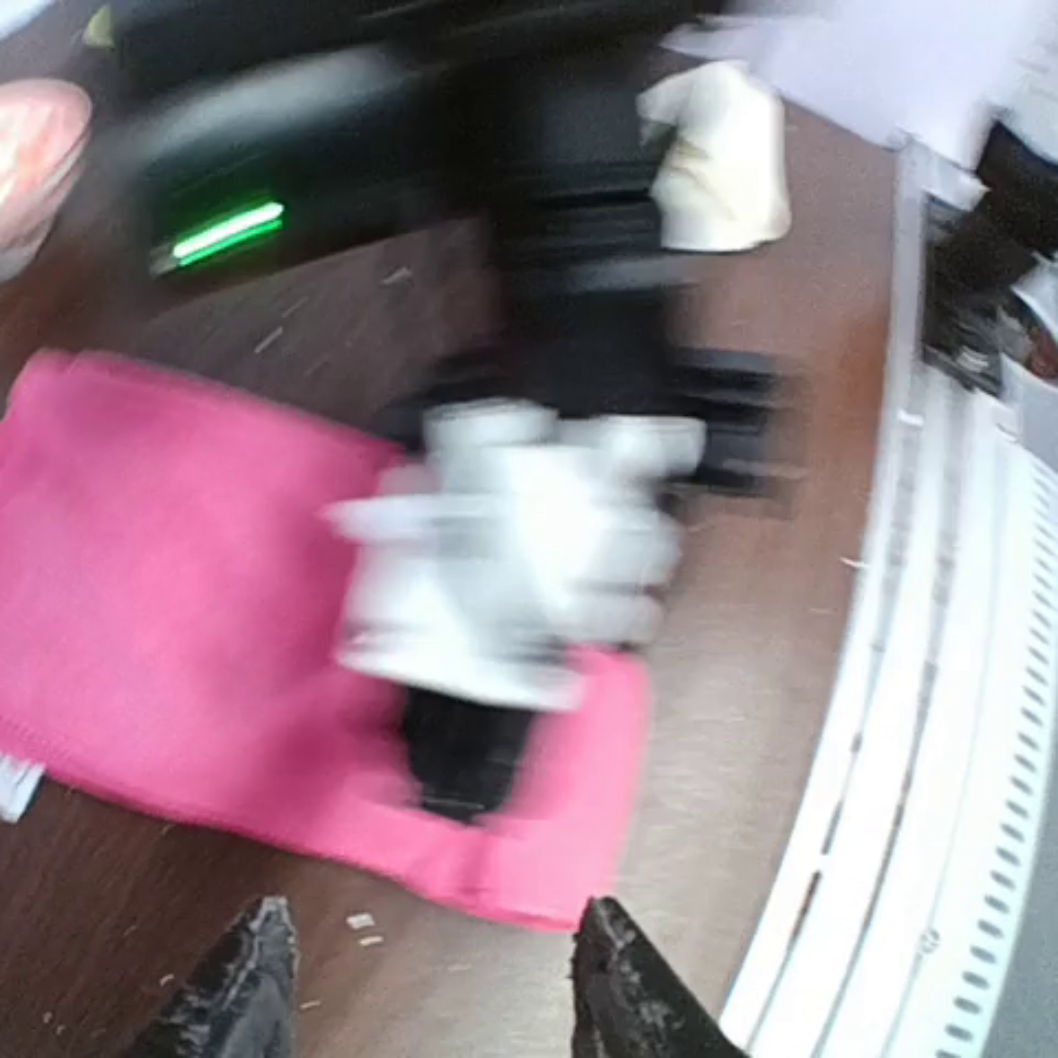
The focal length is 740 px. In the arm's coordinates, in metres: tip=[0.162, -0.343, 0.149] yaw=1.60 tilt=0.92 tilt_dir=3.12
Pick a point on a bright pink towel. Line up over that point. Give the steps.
Bright pink towel: at (120, 607)
Going straight down, the gripper lands at: (404, 925)
Gap right in the picture ~ -0.099 m
Gap up in the picture ~ 0.099 m
Picture right, in the arm's axes = (cos(yaw), sin(yaw)) = (cos(1.60), sin(1.60)) = (-0.029, 1.000)
Picture up, in the arm's axes = (-sin(yaw), cos(yaw)) = (-1.000, -0.029)
Move = gap right * picture right + gap up * picture up = -0.099 * (-0.029, 1.000) + 0.099 * (-1.000, -0.029) = (-0.096, -0.102) m
Goal = tip + move = (0.162, -0.343) + (-0.096, -0.102) = (0.066, -0.445) m
Distance to move = sqrt((-0.096)**2 + (-0.102)**2) = 0.140 m
Already lined up (within 0.02 m)? 0.140 >= 0.02, so no
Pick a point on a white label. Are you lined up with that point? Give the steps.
White label: at (1, 781)
Going straight down, the gripper lands at: (404, 925)
Gap right in the picture ~ -0.140 m
Gap up in the picture ~ 0.036 m
Picture right, in the arm's axes = (cos(yaw), sin(yaw)) = (cos(1.60), sin(1.60)) = (-0.029, 1.000)
Picture up, in the arm's axes = (-sin(yaw), cos(yaw)) = (-1.000, -0.029)
Move = gap right * picture right + gap up * picture up = -0.140 * (-0.029, 1.000) + 0.036 * (-1.000, -0.029) = (-0.032, -0.141) m
Goal = tip + move = (0.162, -0.343) + (-0.032, -0.141) = (0.130, -0.484) m
Distance to move = sqrt((-0.032)**2 + (-0.141)**2) = 0.145 m
Lined up (within 0.02 m)? 0.145 >= 0.02, so no
